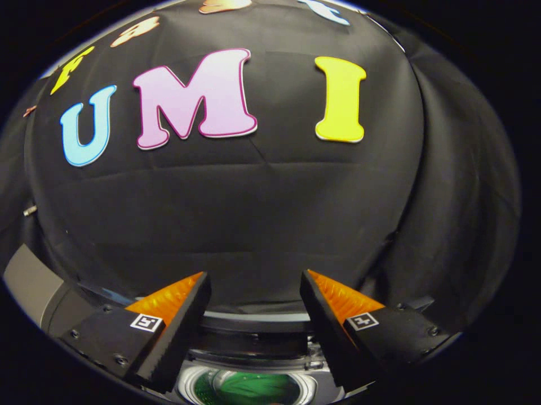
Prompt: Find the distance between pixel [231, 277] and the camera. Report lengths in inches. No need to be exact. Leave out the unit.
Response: 26

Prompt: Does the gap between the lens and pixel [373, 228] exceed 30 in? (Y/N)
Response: N

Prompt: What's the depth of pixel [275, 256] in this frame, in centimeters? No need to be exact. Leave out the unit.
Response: 61

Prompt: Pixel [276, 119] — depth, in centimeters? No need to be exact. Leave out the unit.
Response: 42

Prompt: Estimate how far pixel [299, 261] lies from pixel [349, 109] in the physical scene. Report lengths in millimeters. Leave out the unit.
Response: 592

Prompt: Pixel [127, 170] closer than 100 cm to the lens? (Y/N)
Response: Y

